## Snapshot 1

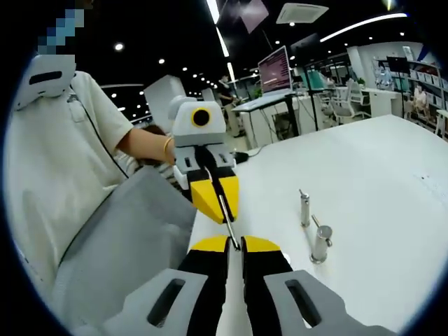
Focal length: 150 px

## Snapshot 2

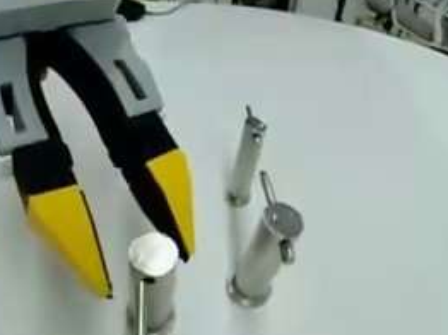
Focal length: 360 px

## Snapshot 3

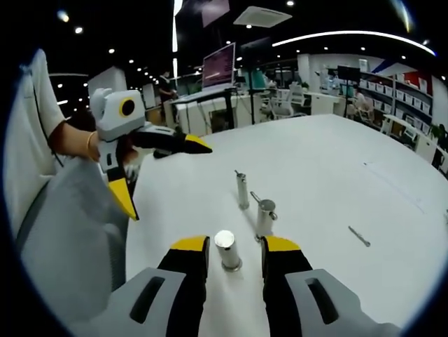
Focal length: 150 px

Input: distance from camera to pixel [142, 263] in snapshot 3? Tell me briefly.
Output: It's roughly 15.7 centimeters from the lens.
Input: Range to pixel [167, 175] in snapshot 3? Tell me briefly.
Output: Close to 35.7 centimeters.
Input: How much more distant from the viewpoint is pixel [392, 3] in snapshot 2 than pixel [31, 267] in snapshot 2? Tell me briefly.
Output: Depth difference is 178.4 centimeters.
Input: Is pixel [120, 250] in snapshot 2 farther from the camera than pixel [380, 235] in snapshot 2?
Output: no
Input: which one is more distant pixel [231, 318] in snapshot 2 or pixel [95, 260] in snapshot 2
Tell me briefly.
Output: It's pixel [231, 318] in snapshot 2.
